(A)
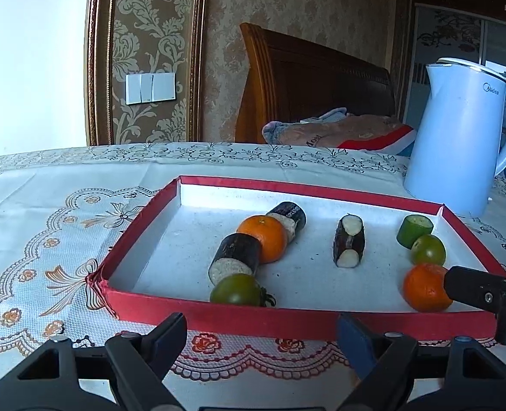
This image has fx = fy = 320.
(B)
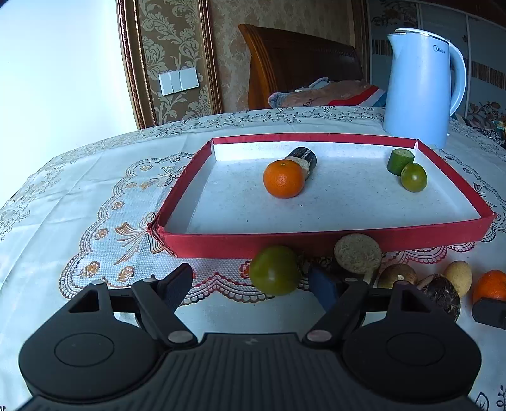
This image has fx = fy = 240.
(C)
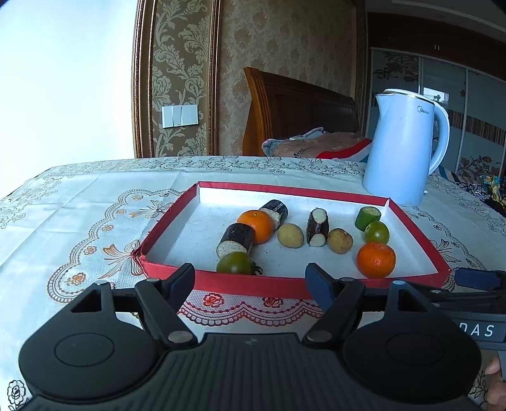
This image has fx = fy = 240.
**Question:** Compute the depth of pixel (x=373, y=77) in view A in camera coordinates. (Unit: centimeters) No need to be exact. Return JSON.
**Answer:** {"answer_cm": 219}

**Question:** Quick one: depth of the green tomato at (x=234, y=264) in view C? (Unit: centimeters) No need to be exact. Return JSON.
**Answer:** {"answer_cm": 20}

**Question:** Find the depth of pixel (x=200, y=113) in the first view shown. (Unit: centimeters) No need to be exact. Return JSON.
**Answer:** {"answer_cm": 112}

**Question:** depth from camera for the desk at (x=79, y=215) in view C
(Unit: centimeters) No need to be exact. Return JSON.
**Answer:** {"answer_cm": 31}

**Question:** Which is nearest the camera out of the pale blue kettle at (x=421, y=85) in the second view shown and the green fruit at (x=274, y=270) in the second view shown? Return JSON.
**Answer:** {"answer": "green fruit"}

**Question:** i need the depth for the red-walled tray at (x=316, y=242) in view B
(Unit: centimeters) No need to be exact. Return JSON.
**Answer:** {"answer_cm": 16}

